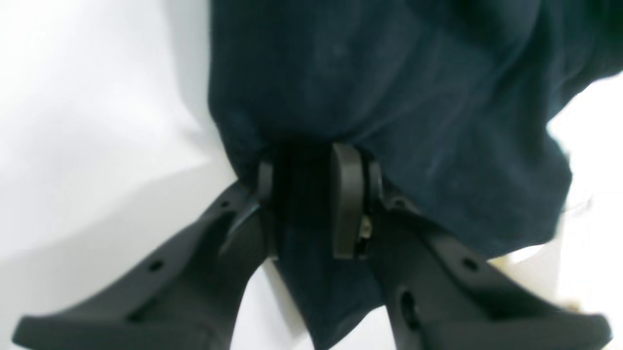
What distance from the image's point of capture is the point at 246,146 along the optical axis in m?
0.108

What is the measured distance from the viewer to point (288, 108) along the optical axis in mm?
106

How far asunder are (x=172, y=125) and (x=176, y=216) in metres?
0.038

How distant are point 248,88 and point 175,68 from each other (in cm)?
3.1

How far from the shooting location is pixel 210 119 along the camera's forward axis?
11.0cm

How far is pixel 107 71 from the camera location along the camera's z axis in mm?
95

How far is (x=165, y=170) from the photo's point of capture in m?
0.110

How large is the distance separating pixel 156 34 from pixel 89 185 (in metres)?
0.062

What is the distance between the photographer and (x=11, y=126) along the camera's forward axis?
8.4 centimetres

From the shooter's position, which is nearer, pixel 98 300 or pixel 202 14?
pixel 98 300

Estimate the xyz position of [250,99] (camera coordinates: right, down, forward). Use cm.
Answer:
(-2.6, -3.1, 10.3)

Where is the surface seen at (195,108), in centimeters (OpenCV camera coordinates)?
(-5.0, -2.9, 11.0)

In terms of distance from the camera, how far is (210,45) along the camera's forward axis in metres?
0.104

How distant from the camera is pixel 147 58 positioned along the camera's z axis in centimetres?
10.0

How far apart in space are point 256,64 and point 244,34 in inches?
0.43
